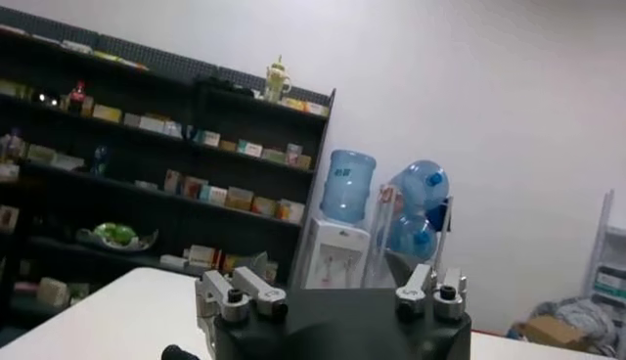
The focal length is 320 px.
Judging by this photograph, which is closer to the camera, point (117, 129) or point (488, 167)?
point (117, 129)

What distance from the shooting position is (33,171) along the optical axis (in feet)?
5.944

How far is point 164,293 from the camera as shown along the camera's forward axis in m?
0.581

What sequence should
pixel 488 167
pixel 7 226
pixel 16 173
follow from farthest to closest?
pixel 488 167 > pixel 7 226 > pixel 16 173

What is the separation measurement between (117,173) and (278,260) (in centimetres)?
111.2

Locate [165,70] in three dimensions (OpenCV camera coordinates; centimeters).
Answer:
(-93.5, -69.7, 198.8)

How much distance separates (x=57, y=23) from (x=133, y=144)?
0.853 metres

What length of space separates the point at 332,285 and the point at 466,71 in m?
1.712

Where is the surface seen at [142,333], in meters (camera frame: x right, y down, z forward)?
(-0.241, 0.208, 0.442)

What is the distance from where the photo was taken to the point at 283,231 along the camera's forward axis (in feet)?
6.657

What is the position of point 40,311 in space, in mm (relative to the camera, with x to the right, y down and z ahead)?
(-1379, 643, 1595)

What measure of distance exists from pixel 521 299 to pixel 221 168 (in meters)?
2.260

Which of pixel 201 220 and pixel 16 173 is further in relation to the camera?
pixel 201 220

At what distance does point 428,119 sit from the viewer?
7.208 ft

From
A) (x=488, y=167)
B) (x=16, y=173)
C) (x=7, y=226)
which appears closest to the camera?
(x=16, y=173)

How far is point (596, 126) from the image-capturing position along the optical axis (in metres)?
2.346

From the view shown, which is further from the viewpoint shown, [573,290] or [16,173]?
[573,290]

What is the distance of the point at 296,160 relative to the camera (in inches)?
75.99

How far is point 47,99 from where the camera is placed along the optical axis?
1.721 metres

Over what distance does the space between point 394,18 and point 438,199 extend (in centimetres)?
128.5

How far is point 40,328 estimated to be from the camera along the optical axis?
1.317ft

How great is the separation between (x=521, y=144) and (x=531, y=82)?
1.484 ft

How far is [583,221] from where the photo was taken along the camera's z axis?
232.2 centimetres
